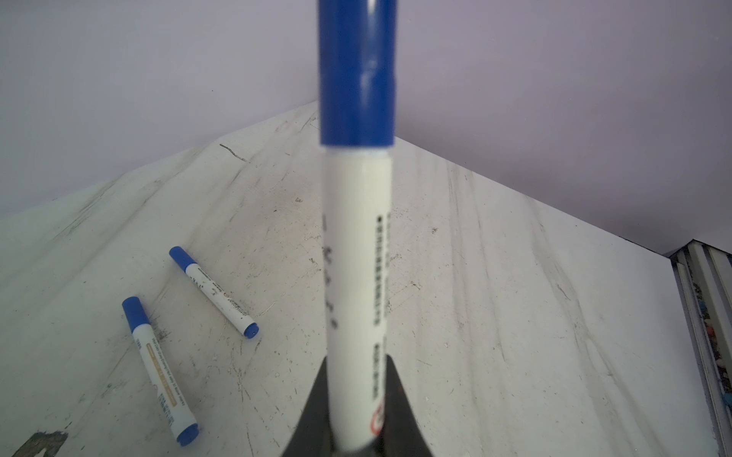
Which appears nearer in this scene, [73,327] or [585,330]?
[73,327]

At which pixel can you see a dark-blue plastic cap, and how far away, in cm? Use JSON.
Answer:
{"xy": [357, 71], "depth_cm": 4.1}

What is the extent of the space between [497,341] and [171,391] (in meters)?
0.297

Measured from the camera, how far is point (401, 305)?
283 mm

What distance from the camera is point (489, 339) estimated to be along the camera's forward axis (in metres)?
0.268

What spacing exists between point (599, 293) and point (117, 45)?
26.27 inches

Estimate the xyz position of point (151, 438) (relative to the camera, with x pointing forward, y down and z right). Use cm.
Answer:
(19.0, 14.8, -15.3)

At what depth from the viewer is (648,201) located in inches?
16.26

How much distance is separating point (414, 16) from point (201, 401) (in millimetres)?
610

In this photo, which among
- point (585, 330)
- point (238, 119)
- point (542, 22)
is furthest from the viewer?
point (238, 119)

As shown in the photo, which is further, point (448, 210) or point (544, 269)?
point (448, 210)

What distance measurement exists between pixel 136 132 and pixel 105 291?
22.7 centimetres

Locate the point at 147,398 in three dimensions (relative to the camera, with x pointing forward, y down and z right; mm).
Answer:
(205, 130, -168)

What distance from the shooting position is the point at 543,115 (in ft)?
1.429

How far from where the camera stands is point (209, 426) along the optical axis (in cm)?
19.8

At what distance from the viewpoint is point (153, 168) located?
39.1cm

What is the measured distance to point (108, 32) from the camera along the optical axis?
309 mm

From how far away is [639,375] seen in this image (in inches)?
10.22
